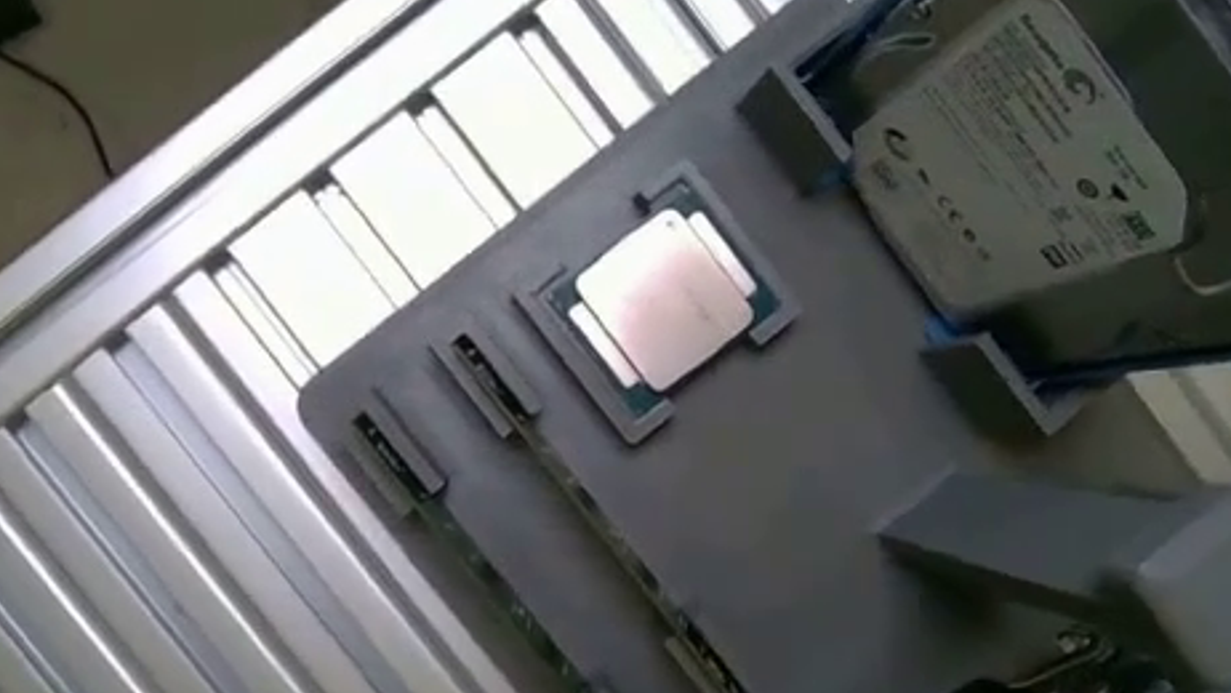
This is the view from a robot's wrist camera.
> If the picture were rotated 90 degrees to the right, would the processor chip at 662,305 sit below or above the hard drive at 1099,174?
above
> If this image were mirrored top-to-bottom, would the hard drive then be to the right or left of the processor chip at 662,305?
right
